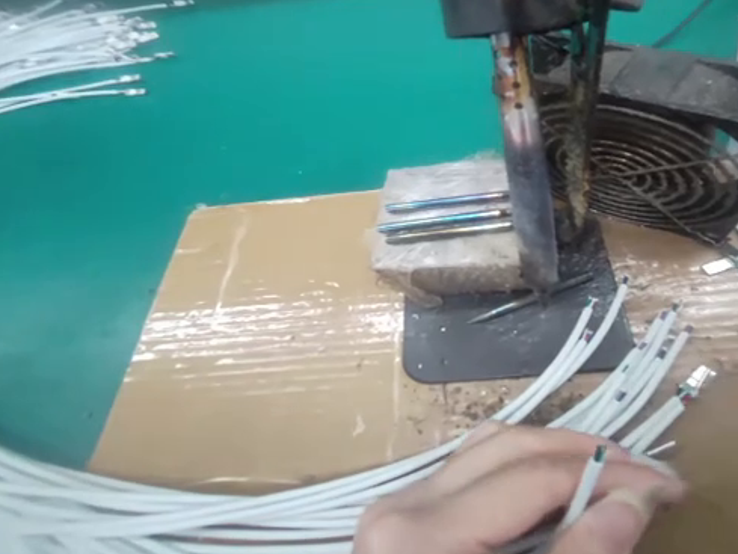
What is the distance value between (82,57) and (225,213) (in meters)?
0.30

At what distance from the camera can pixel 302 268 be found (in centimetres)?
30.2

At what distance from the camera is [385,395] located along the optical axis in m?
0.26

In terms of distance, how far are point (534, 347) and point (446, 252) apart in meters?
0.08

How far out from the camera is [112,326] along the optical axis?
33.3cm

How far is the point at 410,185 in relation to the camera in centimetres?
23.3

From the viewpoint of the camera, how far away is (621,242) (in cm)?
23.7

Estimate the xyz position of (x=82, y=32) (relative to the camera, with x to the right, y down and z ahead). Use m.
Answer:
(-0.276, -0.312, 0.476)

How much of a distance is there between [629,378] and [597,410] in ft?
0.07

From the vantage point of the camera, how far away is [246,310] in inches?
11.91

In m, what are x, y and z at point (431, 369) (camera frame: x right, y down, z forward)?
(0.032, 0.057, 0.250)

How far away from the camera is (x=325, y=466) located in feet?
0.84

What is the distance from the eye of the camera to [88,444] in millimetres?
304

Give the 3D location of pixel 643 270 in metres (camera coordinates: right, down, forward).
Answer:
(0.139, -0.001, 0.229)

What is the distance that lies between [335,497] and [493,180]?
0.597 feet

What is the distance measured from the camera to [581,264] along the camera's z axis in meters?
0.24

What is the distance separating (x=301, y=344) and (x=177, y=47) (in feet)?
1.28
